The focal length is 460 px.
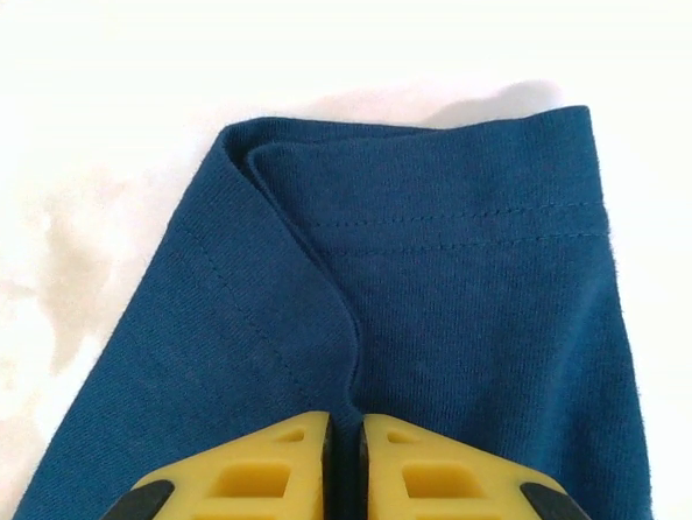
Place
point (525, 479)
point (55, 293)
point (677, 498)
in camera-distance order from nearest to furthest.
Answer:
point (525, 479) < point (677, 498) < point (55, 293)

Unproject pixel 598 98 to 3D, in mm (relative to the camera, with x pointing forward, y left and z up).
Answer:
(96, -53, 34)

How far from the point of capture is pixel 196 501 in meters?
0.059

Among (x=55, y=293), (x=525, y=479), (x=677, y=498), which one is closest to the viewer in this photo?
(x=525, y=479)

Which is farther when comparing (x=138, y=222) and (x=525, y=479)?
(x=138, y=222)

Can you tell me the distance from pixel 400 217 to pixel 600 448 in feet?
0.203

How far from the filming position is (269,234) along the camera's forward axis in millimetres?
101

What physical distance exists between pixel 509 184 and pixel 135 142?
0.087 metres

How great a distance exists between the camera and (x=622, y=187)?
0.311ft

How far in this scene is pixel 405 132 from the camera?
10.2 centimetres

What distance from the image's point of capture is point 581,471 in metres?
0.092

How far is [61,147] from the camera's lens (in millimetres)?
114

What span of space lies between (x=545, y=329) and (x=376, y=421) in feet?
0.129

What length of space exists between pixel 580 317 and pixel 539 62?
0.179 ft

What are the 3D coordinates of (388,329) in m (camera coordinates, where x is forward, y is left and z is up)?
(0.099, -0.009, -0.015)

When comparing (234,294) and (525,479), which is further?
(234,294)

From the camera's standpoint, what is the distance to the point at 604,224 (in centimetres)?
9.3

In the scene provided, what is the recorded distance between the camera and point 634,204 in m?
0.094

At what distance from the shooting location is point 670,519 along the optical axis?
91 mm

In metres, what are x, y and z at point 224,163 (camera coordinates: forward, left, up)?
(0.102, 0.027, 0.021)

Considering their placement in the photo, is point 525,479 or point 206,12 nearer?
point 525,479

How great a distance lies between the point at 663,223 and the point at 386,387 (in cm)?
6.6

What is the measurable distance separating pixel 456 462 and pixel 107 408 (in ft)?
0.260
